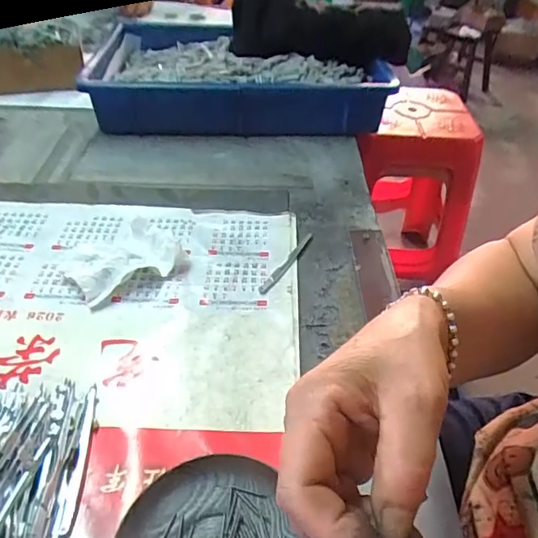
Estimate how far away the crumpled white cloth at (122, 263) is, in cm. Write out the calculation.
Opposite edges: (75, 286), (174, 236)
Physical span ≈ 10.7 cm
Span in pixels = sqrt((174 - 75)^2 + (286 - 236)^2) = 111 px
Focal length ≈ 490 px
Depth = focal length * physical span / span in pixels = 490 * 10.7 / 111 = 47.2 cm
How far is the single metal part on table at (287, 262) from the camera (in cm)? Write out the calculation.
Opposite edges: (312, 234), (260, 294)
Physical span ≈ 8.0 cm
Span in pixels = sqrt((312 - 260)^2 + (294 - 234)^2) = 79 px
Depth = focal length * physical span / span in pixels = 490 * 8.0 / 79 = 49.6 cm
